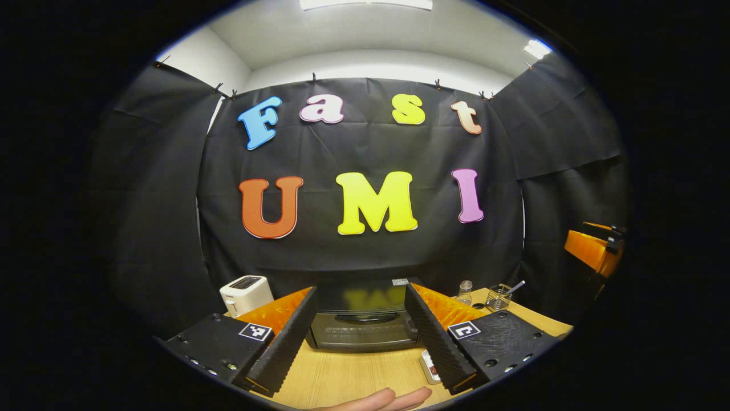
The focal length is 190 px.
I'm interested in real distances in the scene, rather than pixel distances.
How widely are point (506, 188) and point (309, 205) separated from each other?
98.1cm

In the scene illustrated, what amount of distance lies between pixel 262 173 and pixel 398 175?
2.023 ft

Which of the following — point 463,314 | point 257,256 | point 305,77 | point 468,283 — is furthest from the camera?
point 305,77

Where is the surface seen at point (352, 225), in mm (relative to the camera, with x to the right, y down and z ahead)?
(-39, 75, 735)

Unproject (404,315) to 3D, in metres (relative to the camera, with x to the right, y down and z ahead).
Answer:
(0.092, 0.262, 0.326)

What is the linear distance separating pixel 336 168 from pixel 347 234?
1.084 feet

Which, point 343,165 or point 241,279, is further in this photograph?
point 343,165

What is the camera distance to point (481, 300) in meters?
0.526

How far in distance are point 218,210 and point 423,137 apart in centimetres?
107.2

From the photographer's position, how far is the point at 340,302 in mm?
387

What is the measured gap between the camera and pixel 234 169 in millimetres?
690

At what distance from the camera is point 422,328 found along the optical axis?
85mm

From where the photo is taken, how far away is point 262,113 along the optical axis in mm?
756

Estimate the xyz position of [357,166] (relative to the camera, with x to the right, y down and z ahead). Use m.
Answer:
(-0.022, -0.215, 0.788)

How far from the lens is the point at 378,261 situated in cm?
70.9

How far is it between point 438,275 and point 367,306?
495 millimetres

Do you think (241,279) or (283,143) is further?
(283,143)

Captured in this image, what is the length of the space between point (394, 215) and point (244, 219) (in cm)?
65.9

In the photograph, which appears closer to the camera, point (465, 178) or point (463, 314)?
point (463, 314)

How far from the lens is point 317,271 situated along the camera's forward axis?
688 millimetres

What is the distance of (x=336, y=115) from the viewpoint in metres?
0.805

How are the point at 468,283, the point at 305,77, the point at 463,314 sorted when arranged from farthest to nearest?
the point at 305,77 > the point at 468,283 > the point at 463,314

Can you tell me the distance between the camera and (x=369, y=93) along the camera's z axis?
2.697 feet
